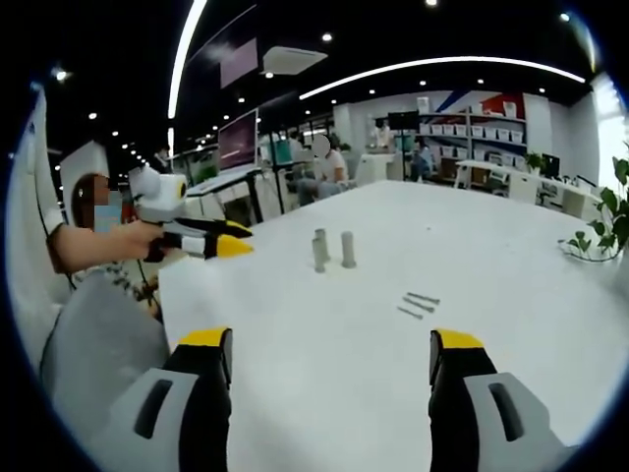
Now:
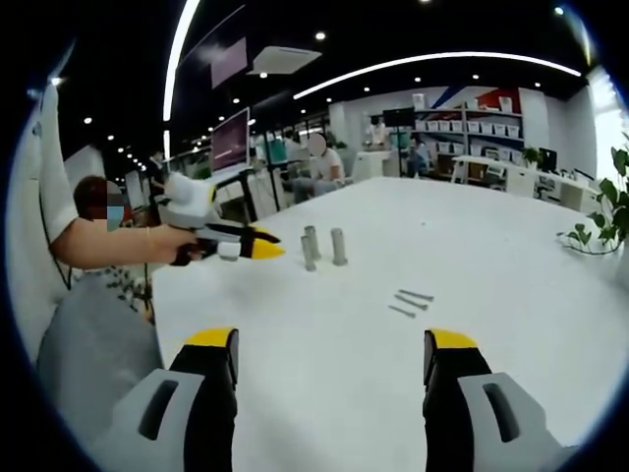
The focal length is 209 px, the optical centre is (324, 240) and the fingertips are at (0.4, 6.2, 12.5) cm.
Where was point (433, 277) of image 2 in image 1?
[439, 280]
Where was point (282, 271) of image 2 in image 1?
[292, 273]
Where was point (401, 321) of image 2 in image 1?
[408, 322]
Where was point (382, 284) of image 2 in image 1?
[390, 287]
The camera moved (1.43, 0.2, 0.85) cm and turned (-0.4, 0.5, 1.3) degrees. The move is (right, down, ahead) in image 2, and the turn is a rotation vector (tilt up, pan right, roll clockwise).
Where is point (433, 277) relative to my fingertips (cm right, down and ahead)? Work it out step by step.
Same point in image 1: (439, 280)
Lens distortion: too large to triangulate
Estimated depth ≈ 29.3 cm
Right of the camera ≈ 17.2 cm
Down from the camera ≈ 5.9 cm
Offset = (right, down, depth) − fingertips = (17.2, 5.9, 29.3) − (0.4, 6.2, 12.5) = (16.8, -0.3, 16.8) cm
If I closed now, would that point be between the fingertips? no
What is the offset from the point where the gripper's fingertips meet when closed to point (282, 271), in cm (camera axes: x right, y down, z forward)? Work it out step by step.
Same point in image 1: (292, 273)
Lens distortion: small
Corrected for the turn = (292, 273) rotated by (0.4, -0.5, -1.3) degrees = (291, 272)
Parallax in x = 291 − 282 = 9 px, too small to triangulate
Estimated depth ≈ 37.5 cm
Right of the camera ≈ -7.7 cm
Down from the camera ≈ 5.8 cm
Offset = (right, down, depth) − fingertips = (-7.7, 5.8, 37.5) − (0.4, 6.2, 12.5) = (-8.1, -0.4, 25.0) cm
If I closed now, would that point be between the fingertips? no
